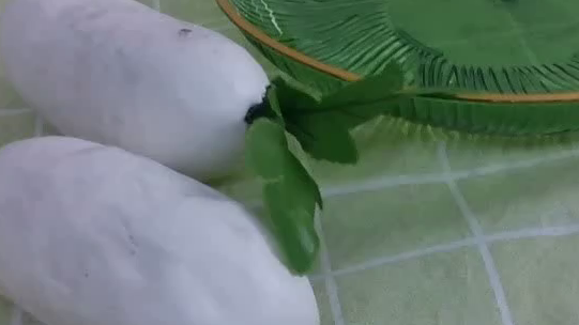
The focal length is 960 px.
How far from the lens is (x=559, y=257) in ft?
0.958

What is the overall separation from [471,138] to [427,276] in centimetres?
6.8

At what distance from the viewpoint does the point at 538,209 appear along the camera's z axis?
0.308 meters

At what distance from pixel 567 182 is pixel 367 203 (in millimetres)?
66

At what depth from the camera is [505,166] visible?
325 millimetres

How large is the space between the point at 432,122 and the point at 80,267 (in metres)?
0.134

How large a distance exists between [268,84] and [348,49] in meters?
0.085

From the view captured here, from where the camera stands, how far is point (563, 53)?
37.5 cm

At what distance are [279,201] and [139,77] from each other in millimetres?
74

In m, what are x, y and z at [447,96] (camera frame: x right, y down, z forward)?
(0.049, -0.021, 0.301)

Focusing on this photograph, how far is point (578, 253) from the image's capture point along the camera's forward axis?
292 millimetres

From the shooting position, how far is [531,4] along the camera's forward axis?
1.326 feet

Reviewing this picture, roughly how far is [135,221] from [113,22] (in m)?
0.104

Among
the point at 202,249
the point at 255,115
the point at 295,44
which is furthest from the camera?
the point at 295,44

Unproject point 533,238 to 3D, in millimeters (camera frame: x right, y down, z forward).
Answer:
(76, 24, 298)

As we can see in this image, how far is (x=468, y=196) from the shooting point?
0.316 meters

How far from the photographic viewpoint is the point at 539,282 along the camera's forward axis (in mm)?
286

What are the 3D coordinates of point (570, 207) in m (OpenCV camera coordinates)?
(0.090, 0.015, 0.307)

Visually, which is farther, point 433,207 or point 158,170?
point 433,207

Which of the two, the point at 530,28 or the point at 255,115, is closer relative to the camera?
the point at 255,115

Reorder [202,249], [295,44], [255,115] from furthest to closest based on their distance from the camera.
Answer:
[295,44] → [255,115] → [202,249]

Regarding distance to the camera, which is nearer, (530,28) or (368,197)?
(368,197)

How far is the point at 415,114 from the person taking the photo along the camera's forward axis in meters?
0.321
